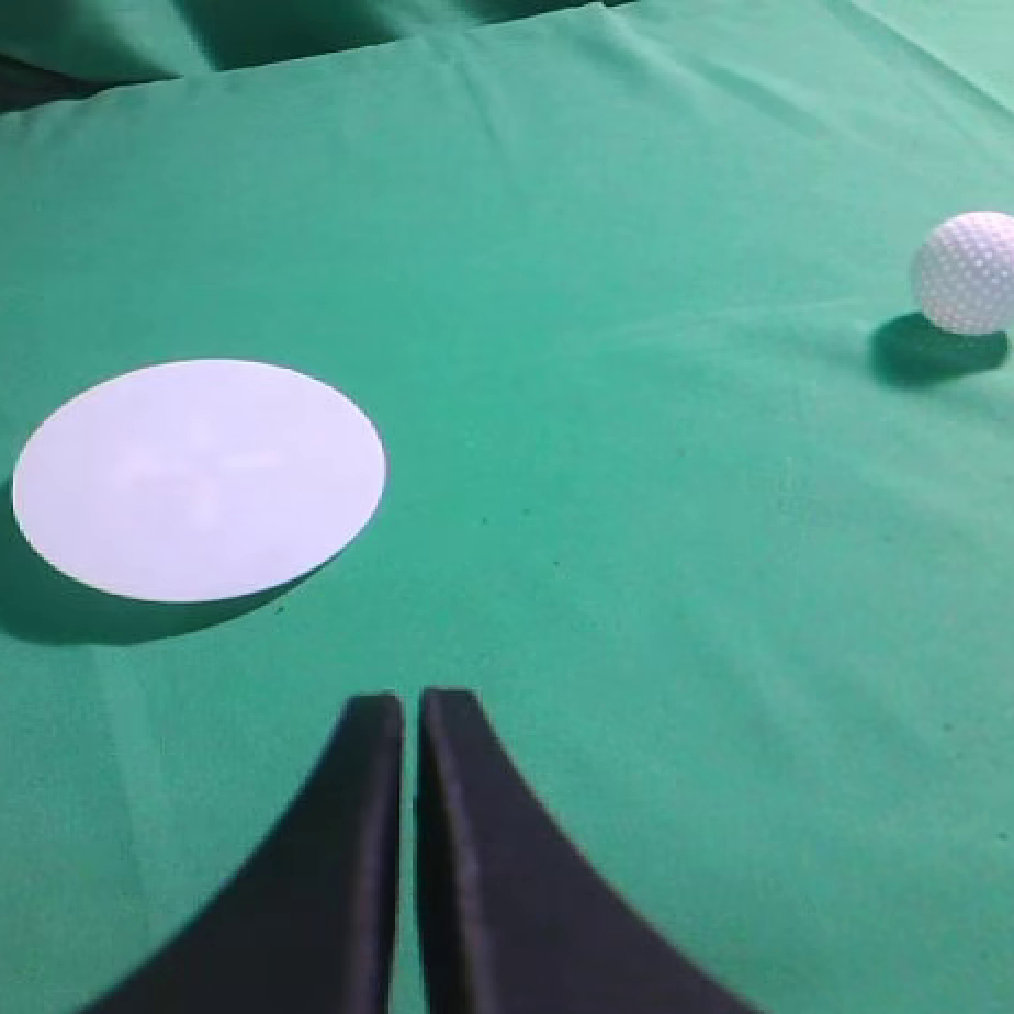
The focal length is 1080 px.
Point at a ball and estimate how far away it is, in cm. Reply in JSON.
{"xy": [979, 273], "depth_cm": 34.5}
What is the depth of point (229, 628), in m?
0.306
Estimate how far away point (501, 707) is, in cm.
27.5
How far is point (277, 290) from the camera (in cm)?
45.0
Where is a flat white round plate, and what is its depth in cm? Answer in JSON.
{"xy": [200, 479], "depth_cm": 34.8}
